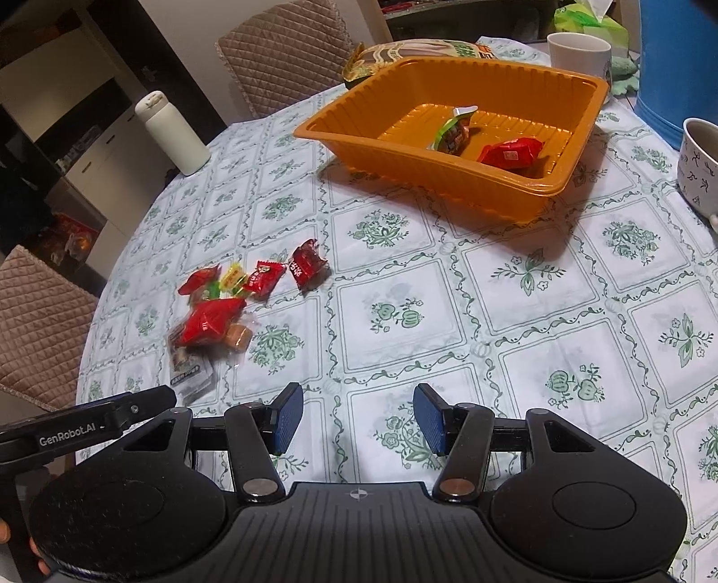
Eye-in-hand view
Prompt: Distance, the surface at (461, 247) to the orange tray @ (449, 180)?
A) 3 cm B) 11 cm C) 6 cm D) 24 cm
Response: C

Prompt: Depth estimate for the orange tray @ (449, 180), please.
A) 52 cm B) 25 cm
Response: B

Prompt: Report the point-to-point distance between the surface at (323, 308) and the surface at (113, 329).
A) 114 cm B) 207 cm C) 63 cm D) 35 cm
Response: D

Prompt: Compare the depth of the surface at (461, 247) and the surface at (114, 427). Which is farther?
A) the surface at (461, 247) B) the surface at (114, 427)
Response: A

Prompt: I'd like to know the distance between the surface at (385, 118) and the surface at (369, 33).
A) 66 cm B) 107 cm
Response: B

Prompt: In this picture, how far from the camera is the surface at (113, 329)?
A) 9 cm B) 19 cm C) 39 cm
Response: C

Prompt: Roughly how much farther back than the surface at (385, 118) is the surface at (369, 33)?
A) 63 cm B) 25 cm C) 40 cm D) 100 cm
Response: A

